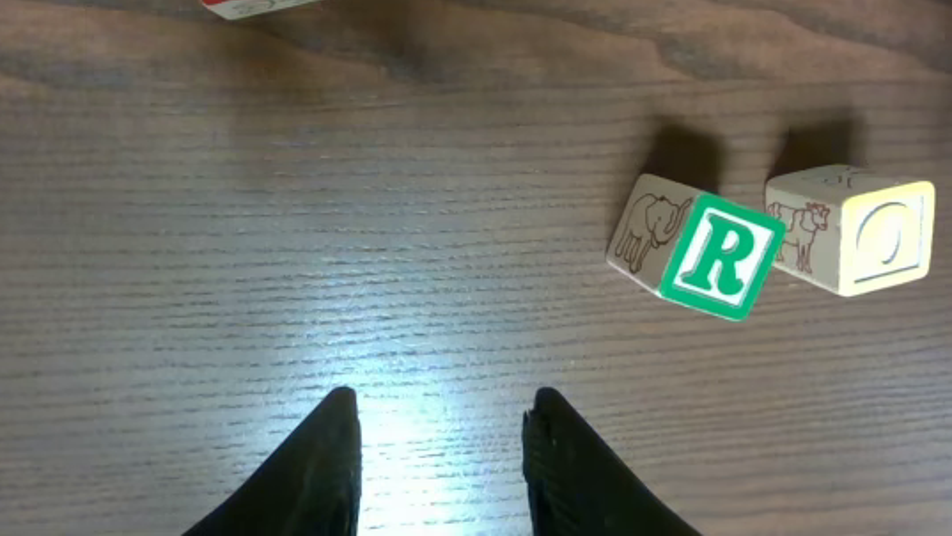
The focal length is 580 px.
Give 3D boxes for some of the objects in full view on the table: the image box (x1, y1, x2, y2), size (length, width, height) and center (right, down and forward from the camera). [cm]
white wooden block: [606, 174, 784, 321]; [3.2, 2.9, 3.0]; [6.0, -0.8, 17.0] cm

